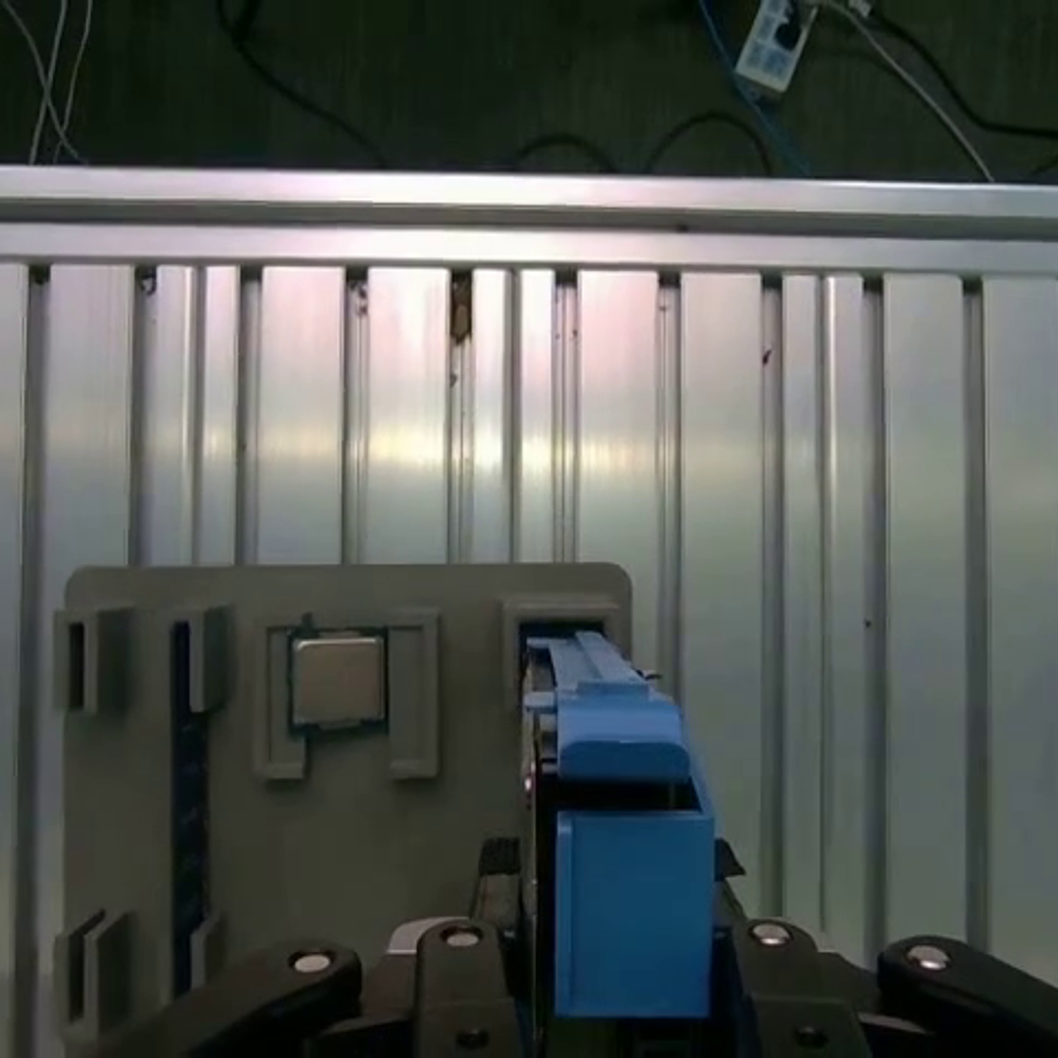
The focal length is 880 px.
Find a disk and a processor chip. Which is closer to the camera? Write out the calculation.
Disk: at (618, 838), depth ≈ 11.3 cm
Processor chip: at (338, 679), depth ≈ 31.0 cm
Compare the depths: 11.3 < 31.0
Closer: disk
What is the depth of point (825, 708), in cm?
33.5
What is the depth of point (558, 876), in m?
0.11
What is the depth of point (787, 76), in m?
1.18
